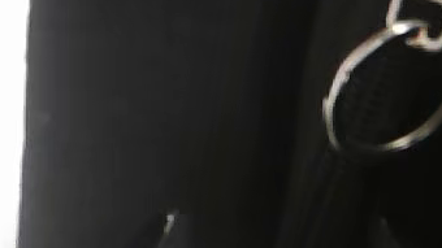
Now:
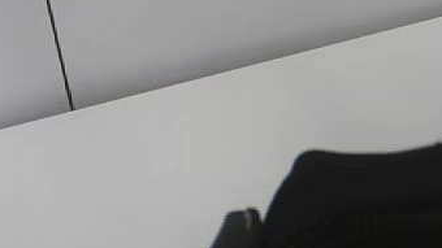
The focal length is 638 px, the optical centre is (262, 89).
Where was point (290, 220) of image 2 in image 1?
on the gripper
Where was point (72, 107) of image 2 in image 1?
out of view
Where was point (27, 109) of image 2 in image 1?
out of view
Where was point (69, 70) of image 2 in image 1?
out of view
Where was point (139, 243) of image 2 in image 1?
out of view
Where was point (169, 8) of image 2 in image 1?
out of view
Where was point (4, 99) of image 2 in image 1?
out of view
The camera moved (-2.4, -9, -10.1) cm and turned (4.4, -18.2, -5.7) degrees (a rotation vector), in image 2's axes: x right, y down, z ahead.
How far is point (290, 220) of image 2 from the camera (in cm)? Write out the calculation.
In image 1: it moves with the camera, so can't triangulate
Depth ≈ 10.1 cm
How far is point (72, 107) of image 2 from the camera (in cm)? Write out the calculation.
In image 1: out of view, so can't triangulate
Depth ≈ 54.7 cm
